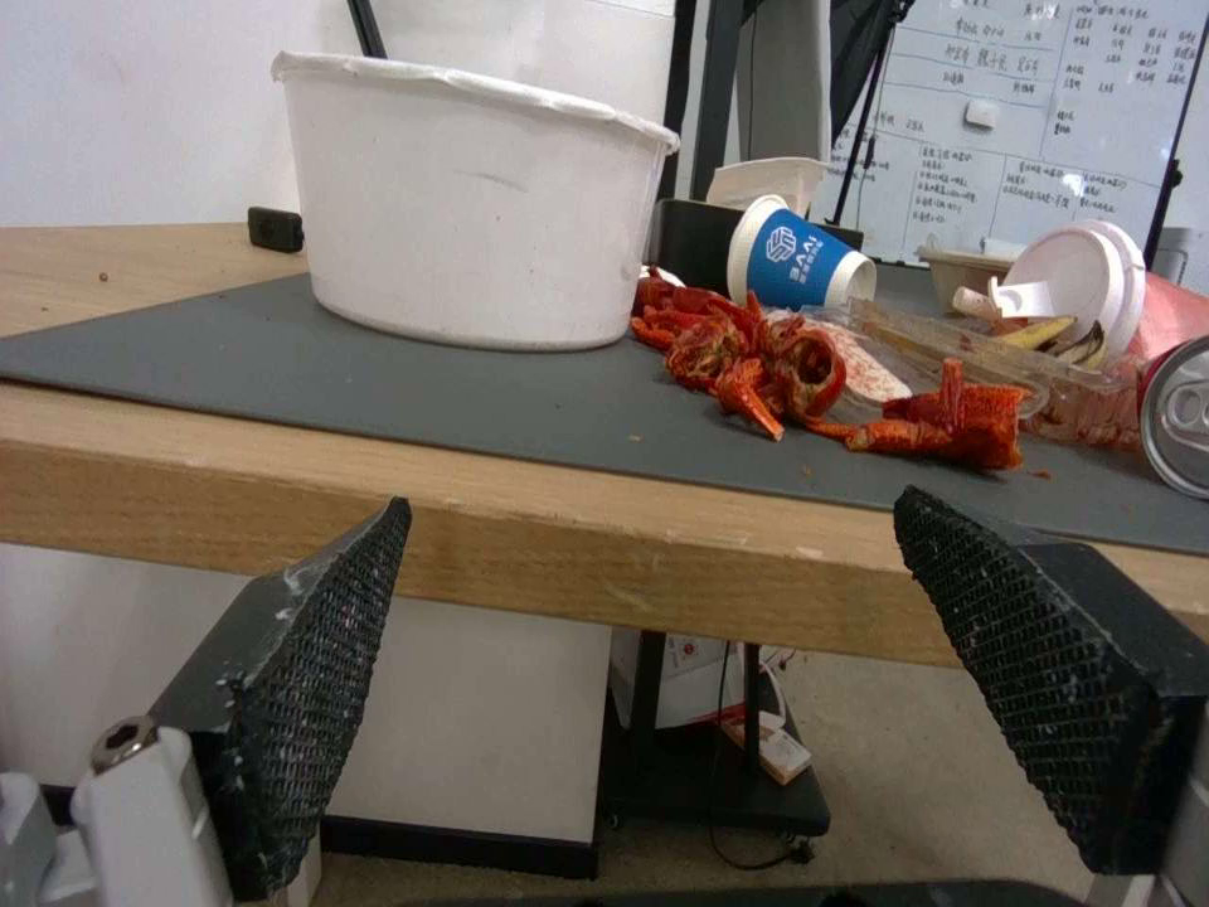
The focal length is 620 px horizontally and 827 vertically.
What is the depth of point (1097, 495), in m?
0.21
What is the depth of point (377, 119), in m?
0.24
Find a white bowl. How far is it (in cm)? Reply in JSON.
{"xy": [476, 205], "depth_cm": 25.5}
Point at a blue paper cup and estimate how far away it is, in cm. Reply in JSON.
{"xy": [787, 260], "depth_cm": 55.5}
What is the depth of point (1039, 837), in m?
1.26
